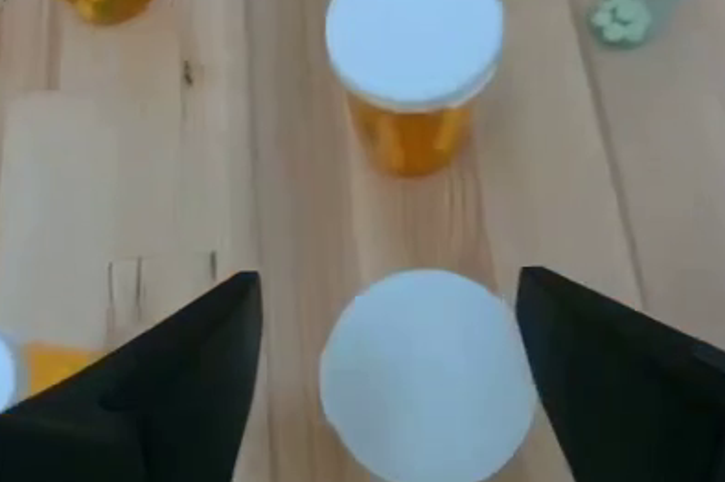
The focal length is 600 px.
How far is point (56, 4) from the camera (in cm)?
24.9
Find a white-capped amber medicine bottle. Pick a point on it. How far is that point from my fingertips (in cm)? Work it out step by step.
Where the fingertips would meet: pixel (386, 296), depth: about 11.0 cm
White-capped amber medicine bottle: pixel (418, 13), depth: about 15.7 cm
Ahead = object depth - fingertip depth = 15.7 - 11.0 = 4.7 cm
Right of the fingertips: about 1.3 cm
Down from the fingertips: about -6.6 cm
Distance = sqrt(ahead^2 + right^2 + down^2) = sqrt(4.7^2 + 1.3^2 + (-6.6)^2) = 8.2 cm
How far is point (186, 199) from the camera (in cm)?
21.7
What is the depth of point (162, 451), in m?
0.063
